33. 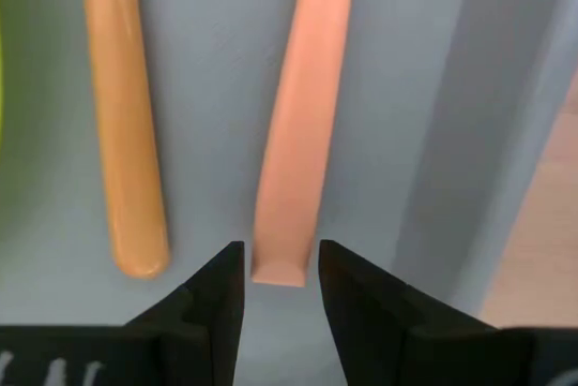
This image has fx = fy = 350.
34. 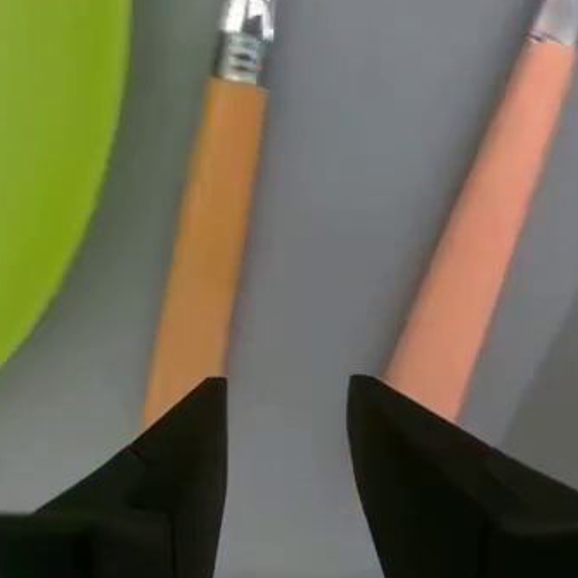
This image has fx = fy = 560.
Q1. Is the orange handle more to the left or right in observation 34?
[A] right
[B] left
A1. A

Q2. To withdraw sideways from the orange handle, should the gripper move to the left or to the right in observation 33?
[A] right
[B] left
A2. A

